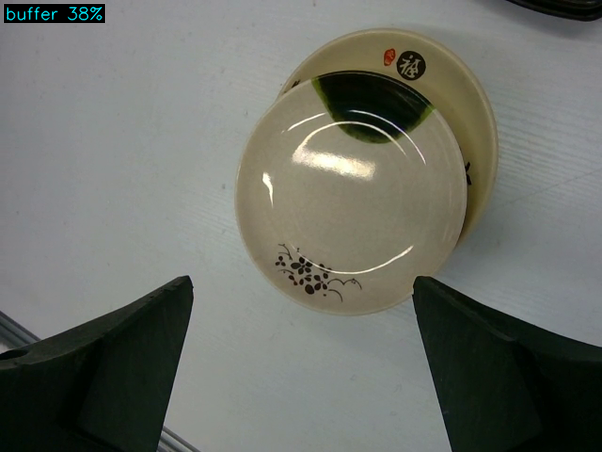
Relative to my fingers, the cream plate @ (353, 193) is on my right.
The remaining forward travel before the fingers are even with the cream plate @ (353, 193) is 9.9 centimeters.
